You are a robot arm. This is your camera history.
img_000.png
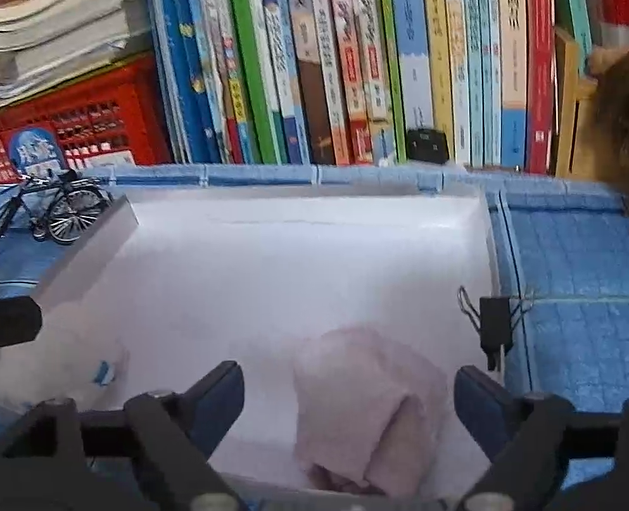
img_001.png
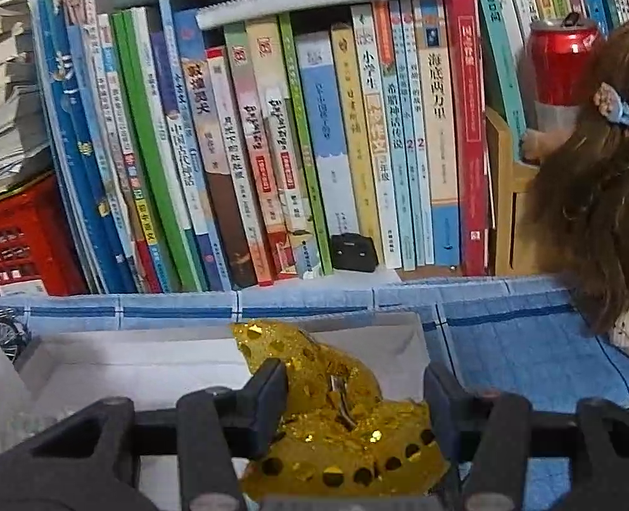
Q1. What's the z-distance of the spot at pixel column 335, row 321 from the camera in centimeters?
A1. Depth: 30.8 centimeters.

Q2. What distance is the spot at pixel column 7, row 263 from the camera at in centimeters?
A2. The spot at pixel column 7, row 263 sits about 38.4 centimeters away.

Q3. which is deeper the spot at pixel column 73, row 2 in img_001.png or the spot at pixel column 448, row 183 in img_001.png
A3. That would be the spot at pixel column 448, row 183 in img_001.png.

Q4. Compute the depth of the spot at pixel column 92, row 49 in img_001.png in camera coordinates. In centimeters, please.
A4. Estimated at 31.1 centimeters.

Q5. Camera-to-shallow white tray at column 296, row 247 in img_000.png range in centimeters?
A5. 33.6 centimeters or so.

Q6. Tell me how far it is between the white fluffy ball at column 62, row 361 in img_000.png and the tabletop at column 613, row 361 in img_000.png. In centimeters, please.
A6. My estimate is 30.3 centimeters.

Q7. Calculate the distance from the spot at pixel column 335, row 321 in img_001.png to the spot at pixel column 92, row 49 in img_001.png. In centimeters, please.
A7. About 27.5 centimeters.

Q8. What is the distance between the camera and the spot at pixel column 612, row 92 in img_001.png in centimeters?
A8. 23.8 centimeters.

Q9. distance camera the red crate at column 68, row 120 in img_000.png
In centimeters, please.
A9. About 44.1 centimeters.

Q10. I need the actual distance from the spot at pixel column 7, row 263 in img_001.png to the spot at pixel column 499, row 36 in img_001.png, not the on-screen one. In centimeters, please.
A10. About 47.6 centimeters, straight-line.

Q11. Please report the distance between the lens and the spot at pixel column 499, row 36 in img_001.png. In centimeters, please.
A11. It's 31.7 centimeters away.

